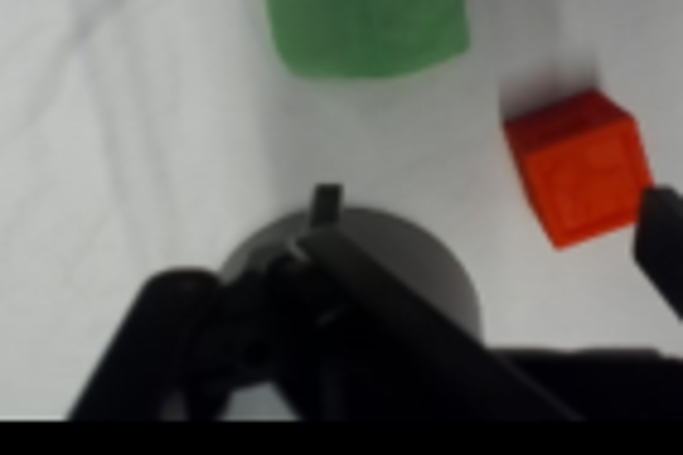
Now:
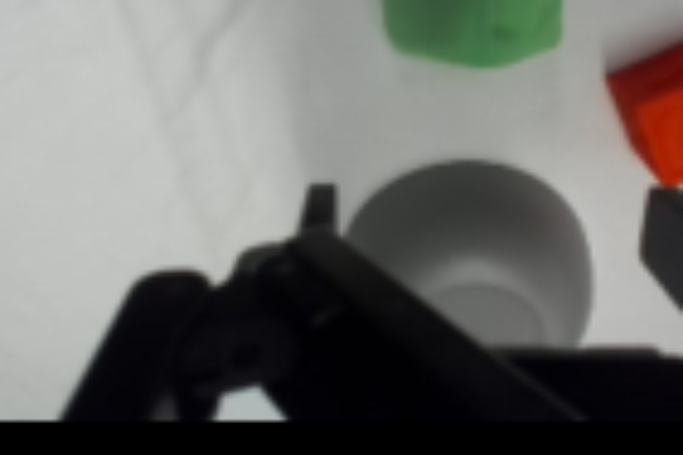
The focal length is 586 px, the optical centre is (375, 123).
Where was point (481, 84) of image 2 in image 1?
[371, 121]
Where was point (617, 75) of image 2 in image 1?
[514, 121]
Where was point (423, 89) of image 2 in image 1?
[307, 121]
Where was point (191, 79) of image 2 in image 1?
[44, 90]
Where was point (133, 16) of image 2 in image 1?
out of view
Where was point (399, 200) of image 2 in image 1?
[271, 245]
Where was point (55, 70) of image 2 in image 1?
out of view
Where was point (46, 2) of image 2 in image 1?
out of view
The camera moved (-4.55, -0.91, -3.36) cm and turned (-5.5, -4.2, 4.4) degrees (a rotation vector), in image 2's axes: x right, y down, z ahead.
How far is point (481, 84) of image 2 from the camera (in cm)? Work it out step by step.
In image 1: (371, 121)
Lens distortion: small
Corrected for the turn = (371, 121) rotated by (5.5, 4.2, -4.4) degrees = (412, 63)
Parallax in x = 412 - 481 = -69 px
Pixels from centre = 412 - 375 = 37 px
Depth = (focal length × move right - pixels from centre × move ahead) / parallax = (586 × (-4.55) - 37 × (-3.36)) / (-69) = (-2666.3 - (-124.32)) / (-69) = -2541.98 / (-69) = 36.8 cm
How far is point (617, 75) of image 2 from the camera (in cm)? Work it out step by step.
In image 1: (514, 121)
Lens distortion: small
Corrected for the turn = (514, 121) rotated by (5.5, 4.2, -4.4) degrees = (558, 51)
Parallax in x = 558 - 617 = -59 px
Pixels from centre = 558 - 375 = 183 px
Depth = (focal length × move right - pixels from centre × move ahead) / parallax = (586 × (-4.55) - 183 × (-3.36)) / (-59) = (-2666.3 - (-614.88)) / (-59) = -2051.42 / (-59) = 34.8 cm
